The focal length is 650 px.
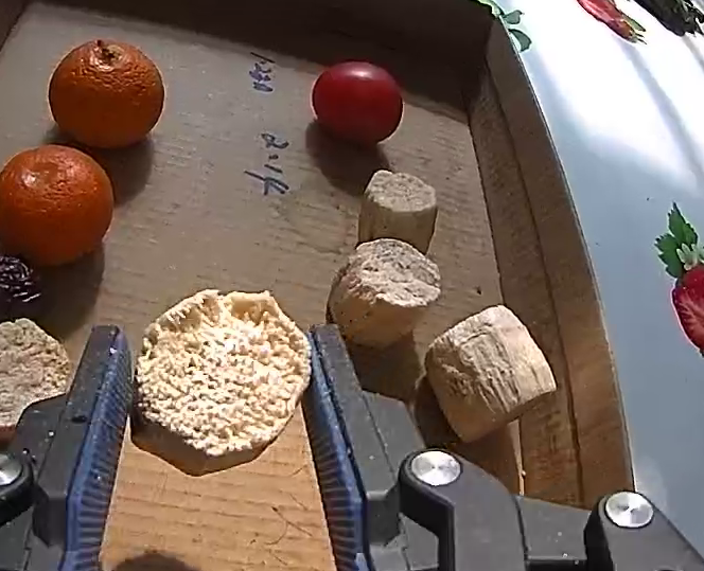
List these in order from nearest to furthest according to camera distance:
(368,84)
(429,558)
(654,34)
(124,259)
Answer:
(429,558) → (124,259) → (368,84) → (654,34)

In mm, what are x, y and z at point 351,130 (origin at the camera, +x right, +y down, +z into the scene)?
(0, -54, 224)

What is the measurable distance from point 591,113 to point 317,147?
18.0cm

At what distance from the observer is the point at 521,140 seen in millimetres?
243

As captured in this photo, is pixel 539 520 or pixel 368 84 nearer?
pixel 539 520

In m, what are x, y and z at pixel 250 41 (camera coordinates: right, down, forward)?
(-0.039, -0.097, 0.246)

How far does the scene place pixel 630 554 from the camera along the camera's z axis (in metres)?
0.071

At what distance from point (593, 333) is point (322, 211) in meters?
0.096

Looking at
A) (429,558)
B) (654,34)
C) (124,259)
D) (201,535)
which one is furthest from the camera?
(654,34)

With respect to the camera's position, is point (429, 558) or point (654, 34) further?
point (654, 34)

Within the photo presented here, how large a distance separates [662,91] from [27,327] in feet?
1.315

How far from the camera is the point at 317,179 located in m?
0.219

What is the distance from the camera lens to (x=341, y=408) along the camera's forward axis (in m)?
0.106

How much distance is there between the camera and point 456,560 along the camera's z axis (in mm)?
75

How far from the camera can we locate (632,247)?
11.01 inches

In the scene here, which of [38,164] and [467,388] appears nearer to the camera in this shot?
[38,164]

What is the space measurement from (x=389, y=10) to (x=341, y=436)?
0.217m

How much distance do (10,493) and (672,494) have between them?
0.734ft

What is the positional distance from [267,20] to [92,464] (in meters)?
0.222

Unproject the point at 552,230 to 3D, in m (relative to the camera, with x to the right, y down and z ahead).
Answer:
(0.070, -0.017, 0.218)

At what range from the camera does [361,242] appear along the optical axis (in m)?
0.204

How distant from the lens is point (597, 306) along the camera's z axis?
0.193 m

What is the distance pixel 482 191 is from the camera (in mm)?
257
